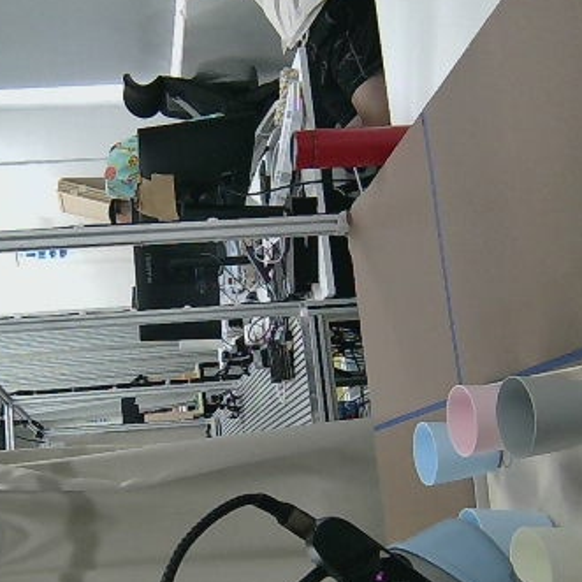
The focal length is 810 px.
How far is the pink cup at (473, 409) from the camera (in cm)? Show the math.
Actual span ≈ 6.9 cm
Edges: (473, 386), (475, 453)
Span in pixels = √((475 − 473)² + (453 − 386)²) = 67 px
Distance = focal length × actual span / span in pixels = 810 × 6.9 / 67 = 83.4 cm
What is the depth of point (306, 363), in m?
2.106
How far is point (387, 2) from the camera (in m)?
1.483
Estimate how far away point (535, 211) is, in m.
0.841
